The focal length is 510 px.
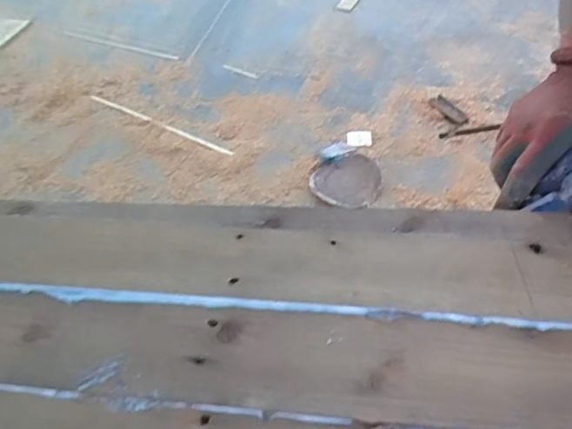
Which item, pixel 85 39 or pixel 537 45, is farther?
pixel 85 39

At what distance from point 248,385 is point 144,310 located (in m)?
0.108

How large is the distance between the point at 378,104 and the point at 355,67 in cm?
18.3

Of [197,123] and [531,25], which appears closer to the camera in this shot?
[197,123]

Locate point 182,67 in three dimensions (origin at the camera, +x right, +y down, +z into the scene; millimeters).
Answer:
(-322, -460, 1589)

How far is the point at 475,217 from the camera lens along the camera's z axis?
0.446m

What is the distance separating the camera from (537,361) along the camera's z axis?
0.356 metres

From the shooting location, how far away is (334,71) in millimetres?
1495

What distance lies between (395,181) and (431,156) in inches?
4.78

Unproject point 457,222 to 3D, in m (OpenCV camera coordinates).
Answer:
(0.149, 0.007, 0.443)

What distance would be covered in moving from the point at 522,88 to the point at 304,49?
639 mm

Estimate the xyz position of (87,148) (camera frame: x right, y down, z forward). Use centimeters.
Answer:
(-54.8, -18.3, 140.4)

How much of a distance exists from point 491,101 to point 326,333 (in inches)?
45.78

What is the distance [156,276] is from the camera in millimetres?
431

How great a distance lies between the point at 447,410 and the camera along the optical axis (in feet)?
1.105

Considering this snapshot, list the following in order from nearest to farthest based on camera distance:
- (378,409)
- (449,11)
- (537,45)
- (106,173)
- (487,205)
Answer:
1. (378,409)
2. (487,205)
3. (106,173)
4. (537,45)
5. (449,11)

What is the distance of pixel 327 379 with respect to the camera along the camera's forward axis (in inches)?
14.15

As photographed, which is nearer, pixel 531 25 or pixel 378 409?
pixel 378 409

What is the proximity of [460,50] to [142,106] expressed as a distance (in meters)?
0.952

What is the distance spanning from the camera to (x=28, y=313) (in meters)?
0.417

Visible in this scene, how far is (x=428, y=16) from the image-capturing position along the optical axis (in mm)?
1664

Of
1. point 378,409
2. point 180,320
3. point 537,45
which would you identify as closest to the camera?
point 378,409

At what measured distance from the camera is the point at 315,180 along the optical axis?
3.977ft
